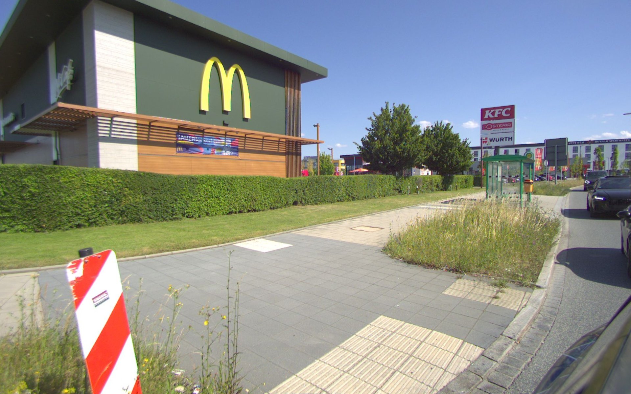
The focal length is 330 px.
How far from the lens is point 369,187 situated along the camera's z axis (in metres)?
19.9

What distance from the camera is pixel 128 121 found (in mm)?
14991

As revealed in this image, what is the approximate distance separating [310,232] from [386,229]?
221 centimetres

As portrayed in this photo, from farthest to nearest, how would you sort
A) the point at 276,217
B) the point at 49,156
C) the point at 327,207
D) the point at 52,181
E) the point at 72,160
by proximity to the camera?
the point at 49,156, the point at 72,160, the point at 327,207, the point at 276,217, the point at 52,181

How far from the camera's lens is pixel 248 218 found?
1131cm

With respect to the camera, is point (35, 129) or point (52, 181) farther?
point (35, 129)

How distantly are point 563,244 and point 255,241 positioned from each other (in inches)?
305

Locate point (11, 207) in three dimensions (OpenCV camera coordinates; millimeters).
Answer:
(-7651, 365, 8339)

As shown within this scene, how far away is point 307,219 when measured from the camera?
36.1 ft

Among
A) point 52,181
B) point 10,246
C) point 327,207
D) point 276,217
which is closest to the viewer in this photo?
point 10,246

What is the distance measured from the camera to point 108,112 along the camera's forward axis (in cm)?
1347

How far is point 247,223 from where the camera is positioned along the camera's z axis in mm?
10158

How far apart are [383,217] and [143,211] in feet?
26.2

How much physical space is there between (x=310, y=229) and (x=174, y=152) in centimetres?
1053

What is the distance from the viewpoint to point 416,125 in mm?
23973

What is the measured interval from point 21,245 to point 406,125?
68.8 feet

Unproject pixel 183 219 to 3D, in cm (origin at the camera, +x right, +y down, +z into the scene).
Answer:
(-424, 83, 1085)

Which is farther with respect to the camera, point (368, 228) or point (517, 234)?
point (368, 228)

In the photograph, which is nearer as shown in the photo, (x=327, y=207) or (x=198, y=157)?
(x=327, y=207)

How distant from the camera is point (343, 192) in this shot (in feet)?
58.1

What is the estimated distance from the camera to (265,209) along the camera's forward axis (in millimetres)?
13522

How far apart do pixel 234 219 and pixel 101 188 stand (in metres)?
3.90

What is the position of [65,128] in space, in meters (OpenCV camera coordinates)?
(-12.92, -3.28, 17.19)
